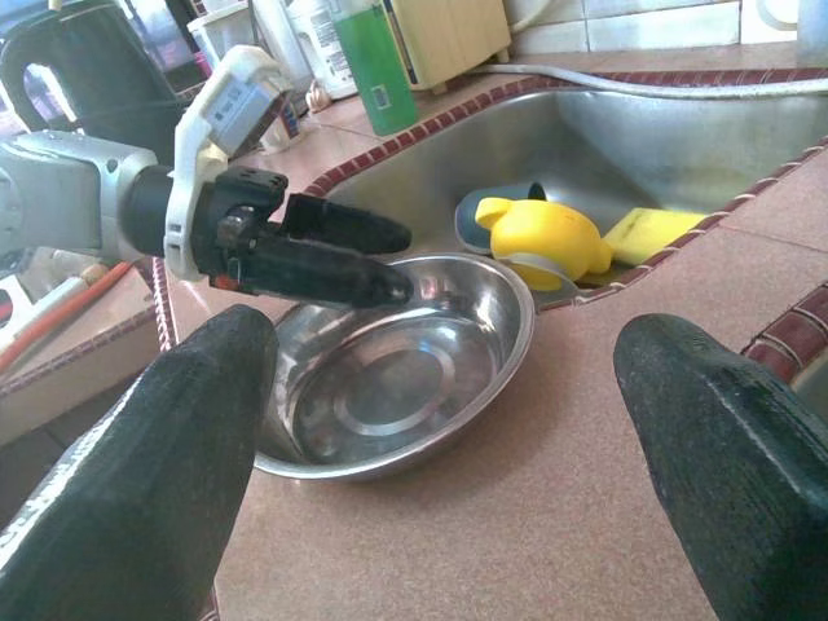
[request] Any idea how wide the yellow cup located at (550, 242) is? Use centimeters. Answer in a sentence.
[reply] A grasp on the yellow cup located at (550, 242) requires a jaw opening of about 11.3cm.
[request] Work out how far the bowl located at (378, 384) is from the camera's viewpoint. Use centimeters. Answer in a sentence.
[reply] The camera is separated from the bowl located at (378, 384) by 25.5cm.
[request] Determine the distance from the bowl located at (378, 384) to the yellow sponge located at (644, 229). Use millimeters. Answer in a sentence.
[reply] The straight-line distance between the bowl located at (378, 384) and the yellow sponge located at (644, 229) is 365mm.
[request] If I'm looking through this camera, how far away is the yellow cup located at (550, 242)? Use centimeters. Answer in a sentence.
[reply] Measured from the camera, the yellow cup located at (550, 242) is 47.3cm away.
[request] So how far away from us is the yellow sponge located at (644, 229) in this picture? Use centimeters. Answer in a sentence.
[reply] The estimated depth of the yellow sponge located at (644, 229) from the camera is 50.2cm.
